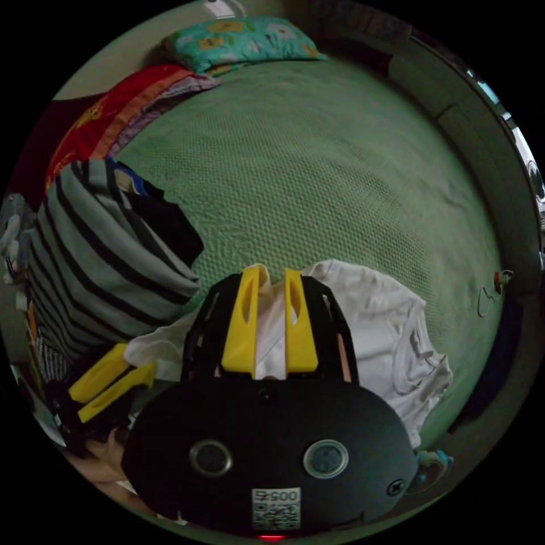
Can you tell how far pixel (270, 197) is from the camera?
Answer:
Roughly 23.9 cm.
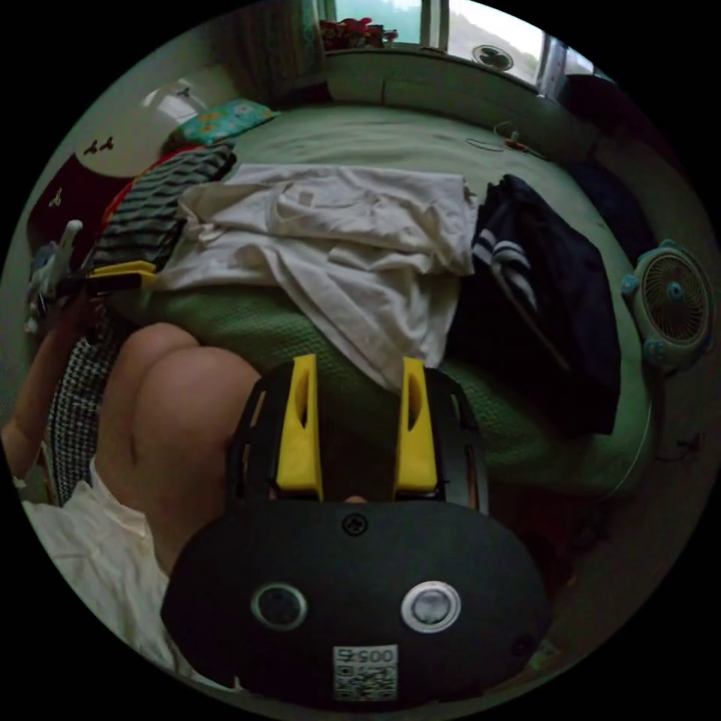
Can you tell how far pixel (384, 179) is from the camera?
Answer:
Roughly 36.8 cm.
